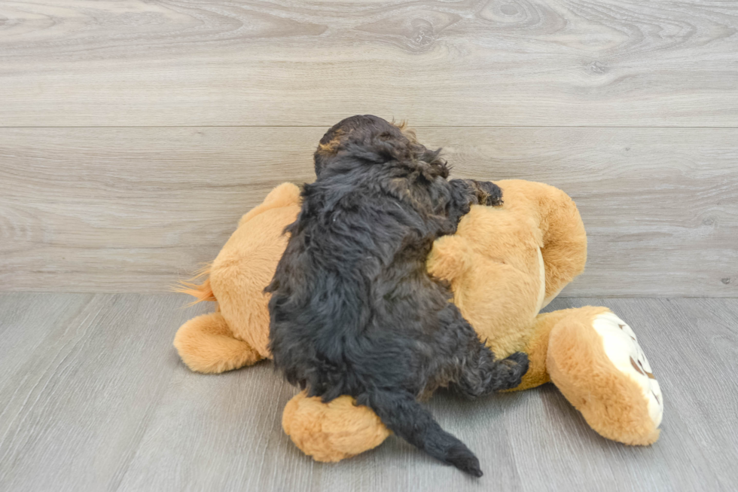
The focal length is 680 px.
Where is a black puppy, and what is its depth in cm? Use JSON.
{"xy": [380, 287], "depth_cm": 60.7}
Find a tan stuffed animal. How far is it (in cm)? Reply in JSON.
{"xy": [483, 293], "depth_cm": 66.4}
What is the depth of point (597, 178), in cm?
85.0
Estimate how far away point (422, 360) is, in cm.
61.9
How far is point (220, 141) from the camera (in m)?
0.846
